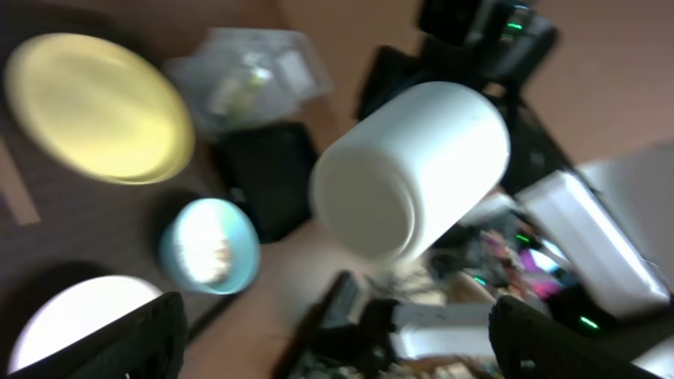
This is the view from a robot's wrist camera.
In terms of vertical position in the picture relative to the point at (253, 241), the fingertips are further down.
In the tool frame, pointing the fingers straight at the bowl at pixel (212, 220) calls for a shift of 0.17 m to the left and 0.16 m down.
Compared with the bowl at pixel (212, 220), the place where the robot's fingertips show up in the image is lower.
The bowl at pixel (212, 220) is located 0.39 m from the end effector's fingertips.
